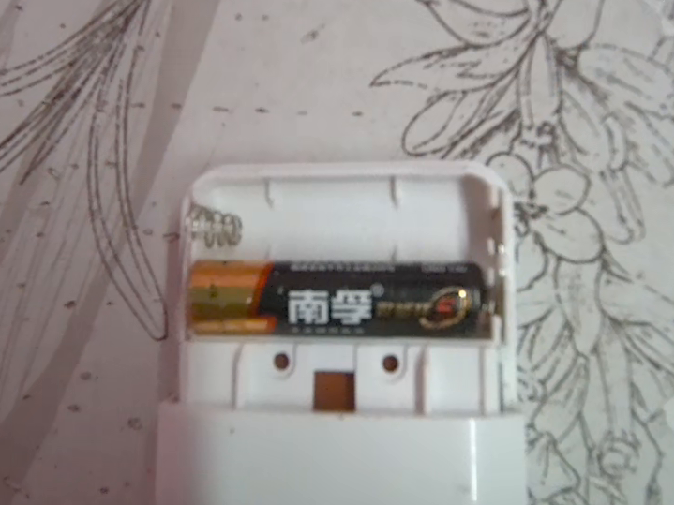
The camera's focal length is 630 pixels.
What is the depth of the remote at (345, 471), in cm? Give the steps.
Physical size ≈ 5.2 cm
Edges: (155, 473), (525, 470)
Apparent size = sqrt((525 - 155)^2 + (473 - 470)^2) = 370 px
Distance from the camera = focal length * physical size / apparent size = 630 * 5.2 / 370 = 8.9 cm
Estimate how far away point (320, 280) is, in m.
0.09
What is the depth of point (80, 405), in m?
0.12
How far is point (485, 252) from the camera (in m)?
0.10
